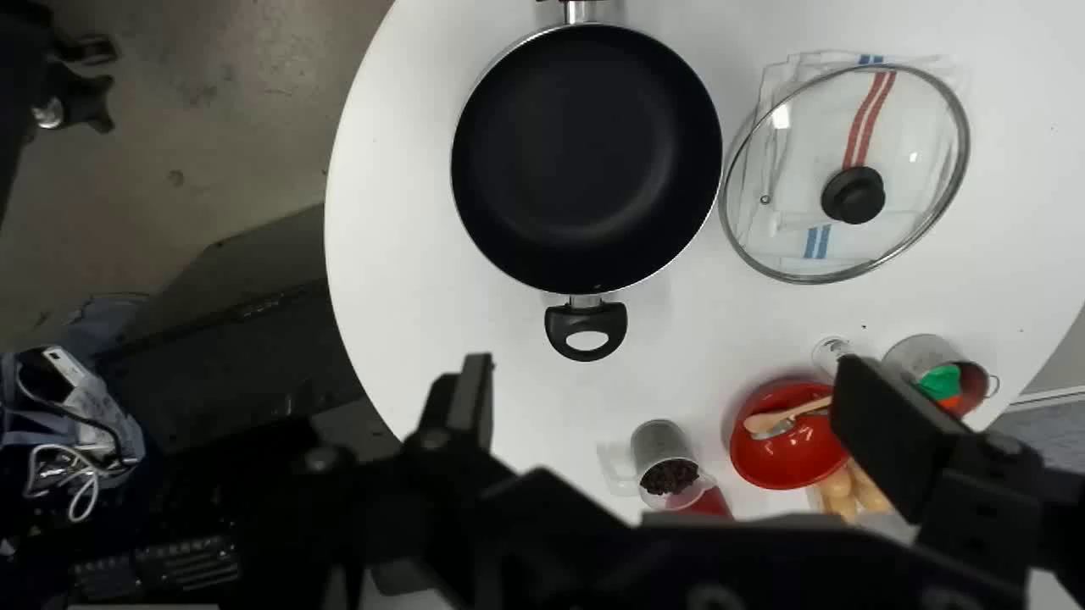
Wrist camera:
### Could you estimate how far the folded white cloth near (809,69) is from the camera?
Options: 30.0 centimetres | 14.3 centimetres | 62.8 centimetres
62.8 centimetres

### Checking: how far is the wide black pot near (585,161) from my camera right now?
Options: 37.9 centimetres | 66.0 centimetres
66.0 centimetres

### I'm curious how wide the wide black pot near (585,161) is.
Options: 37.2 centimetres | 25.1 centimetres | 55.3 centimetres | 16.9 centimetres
25.1 centimetres

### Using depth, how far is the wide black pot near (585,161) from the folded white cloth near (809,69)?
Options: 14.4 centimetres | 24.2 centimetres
24.2 centimetres

